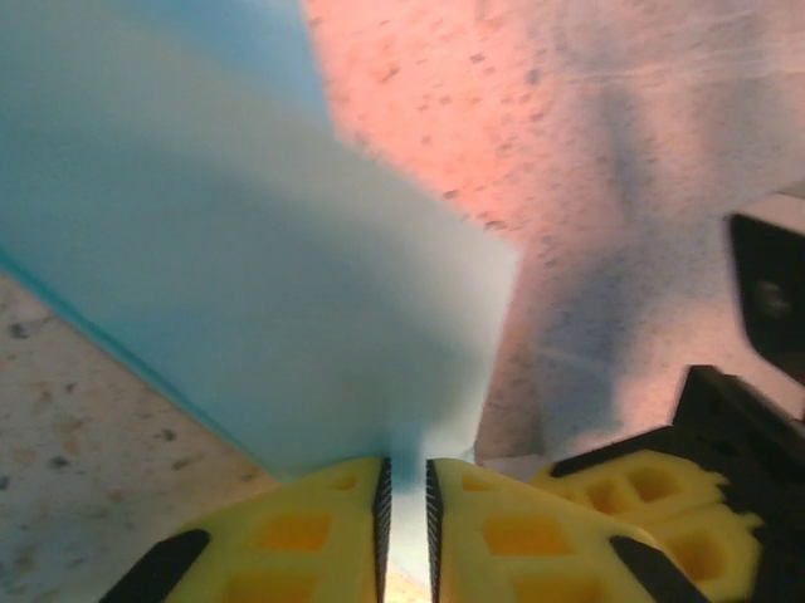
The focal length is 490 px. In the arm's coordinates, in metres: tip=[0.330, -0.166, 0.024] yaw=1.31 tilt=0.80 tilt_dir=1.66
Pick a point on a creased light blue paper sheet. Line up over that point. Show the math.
Creased light blue paper sheet: at (281, 283)
Going straight down, the gripper lands at: (360, 451)
Error right in the picture ~ -0.016 m
Error up in the picture ~ 0.038 m
Picture right, in the arm's axes = (cos(yaw), sin(yaw)) = (cos(1.31), sin(1.31)) = (0.258, 0.966)
Picture up, in the arm's axes = (-sin(yaw), cos(yaw)) = (-0.966, 0.258)
Move = error right * picture right + error up * picture up = -0.016 * (0.258, 0.966) + 0.038 * (-0.966, 0.258) = (-0.041, -0.006) m
New position = tip + move = (0.330, -0.166) + (-0.041, -0.006) = (0.289, -0.172) m
Length of the move = sqrt((-0.041)**2 + (-0.006)**2) = 0.041 m
Already lined up (within 0.02 m)? 0.041 >= 0.02, so no
